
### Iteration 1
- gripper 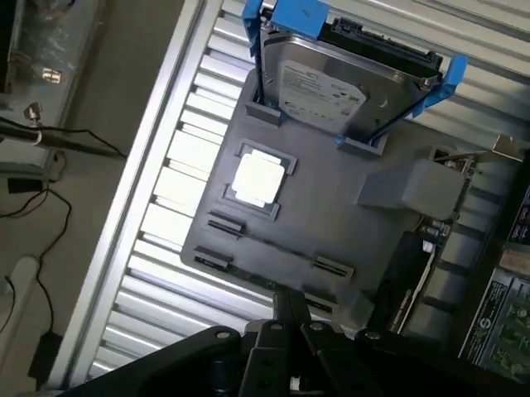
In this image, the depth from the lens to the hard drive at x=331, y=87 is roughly 21.3cm.

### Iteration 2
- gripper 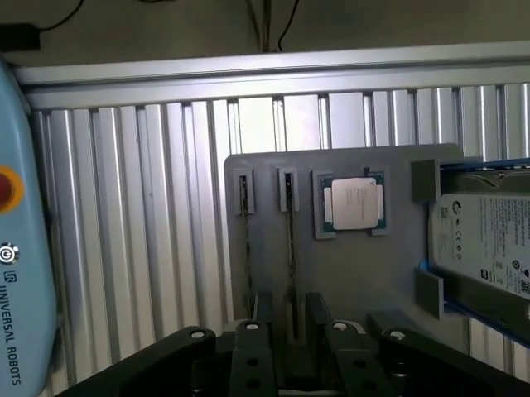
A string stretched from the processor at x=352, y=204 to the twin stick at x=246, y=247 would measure 9.6cm.

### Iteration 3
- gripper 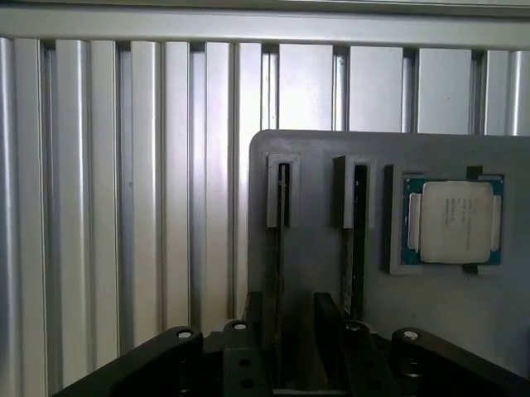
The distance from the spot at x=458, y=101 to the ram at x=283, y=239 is 12.8cm.
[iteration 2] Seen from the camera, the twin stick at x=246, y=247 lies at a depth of 27.9cm.
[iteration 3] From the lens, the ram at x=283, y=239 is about 16.1cm away.
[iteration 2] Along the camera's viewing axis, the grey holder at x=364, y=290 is 28.6cm out.
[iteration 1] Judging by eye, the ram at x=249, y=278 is 32.2cm from the camera.
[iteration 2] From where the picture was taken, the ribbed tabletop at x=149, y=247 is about 28.3cm away.
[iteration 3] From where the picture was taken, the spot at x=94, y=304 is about 17.7cm away.
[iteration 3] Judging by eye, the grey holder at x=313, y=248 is 17.7cm from the camera.
